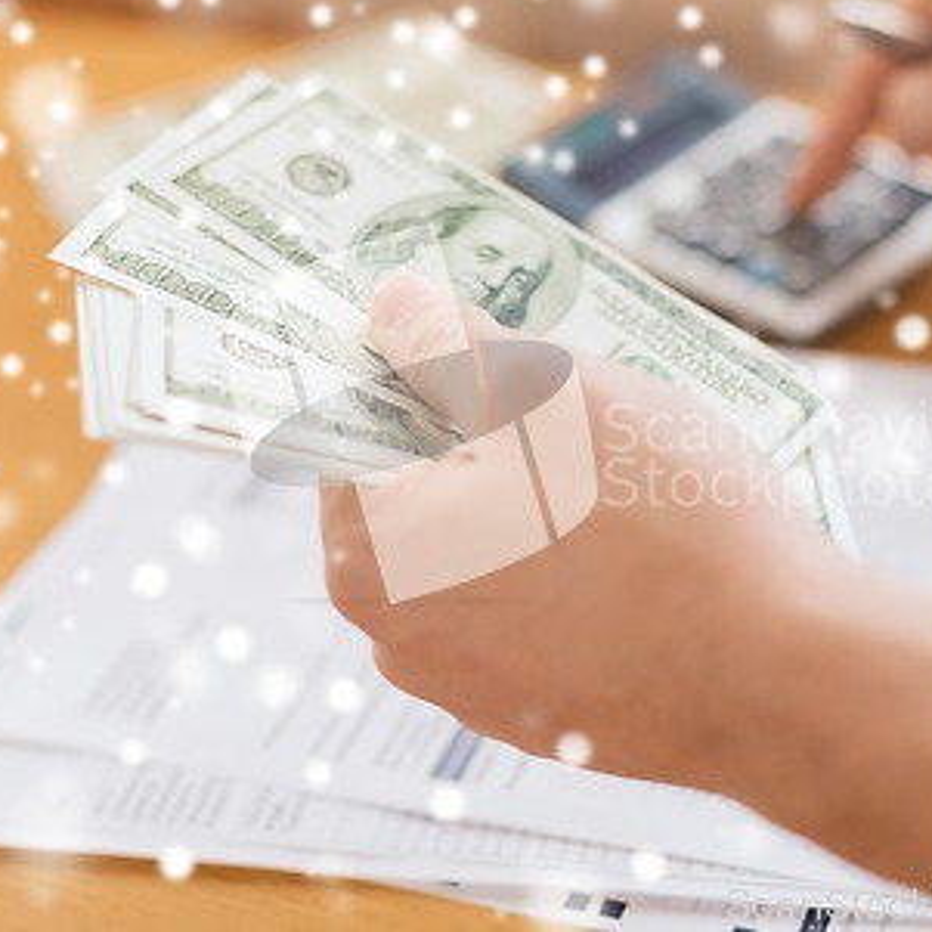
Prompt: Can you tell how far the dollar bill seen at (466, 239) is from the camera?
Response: around 60.1 centimeters

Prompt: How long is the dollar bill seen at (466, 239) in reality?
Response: around 15.1 centimeters

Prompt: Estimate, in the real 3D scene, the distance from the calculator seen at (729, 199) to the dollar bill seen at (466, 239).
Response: around 16.5 centimeters

